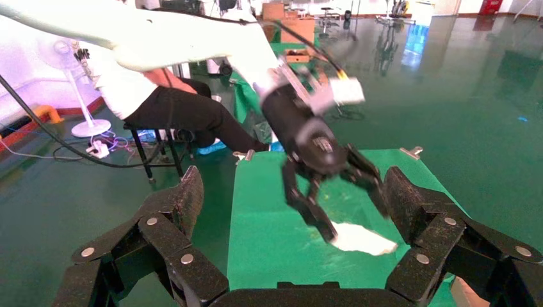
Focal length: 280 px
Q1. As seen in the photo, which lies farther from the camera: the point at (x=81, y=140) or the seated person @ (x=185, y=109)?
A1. The point at (x=81, y=140)

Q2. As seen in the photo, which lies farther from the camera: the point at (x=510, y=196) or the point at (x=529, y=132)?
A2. The point at (x=529, y=132)

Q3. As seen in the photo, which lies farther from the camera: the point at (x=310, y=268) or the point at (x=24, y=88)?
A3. The point at (x=24, y=88)

